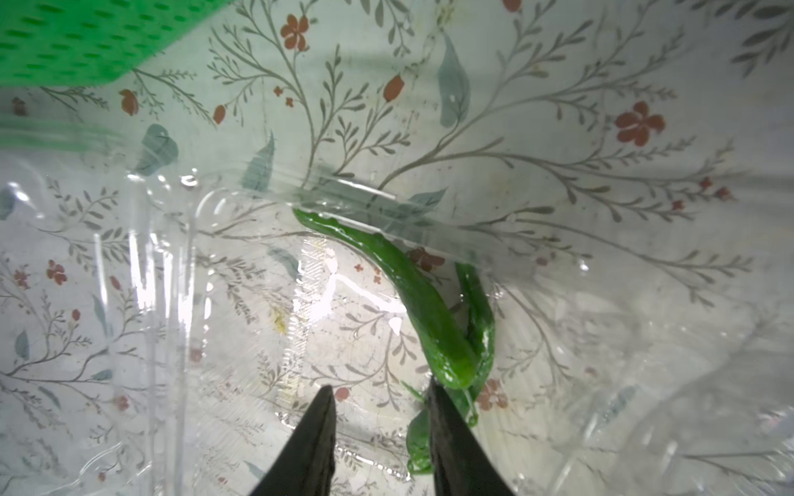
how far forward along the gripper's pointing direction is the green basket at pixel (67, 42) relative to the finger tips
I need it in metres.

0.050 metres

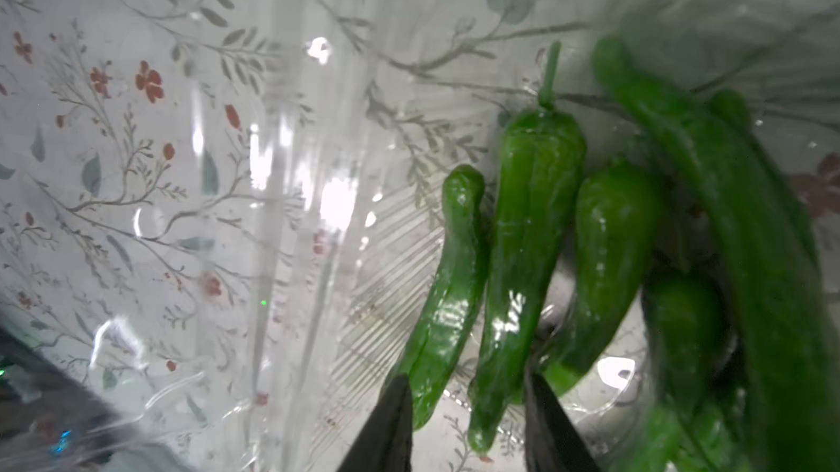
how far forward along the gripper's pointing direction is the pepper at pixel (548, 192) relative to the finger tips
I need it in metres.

0.020 metres

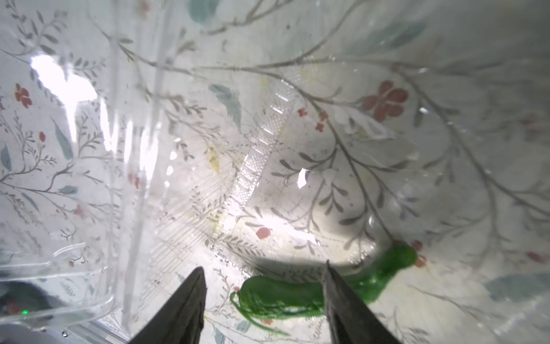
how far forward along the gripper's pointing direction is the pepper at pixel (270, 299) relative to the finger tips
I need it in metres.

0.015 metres

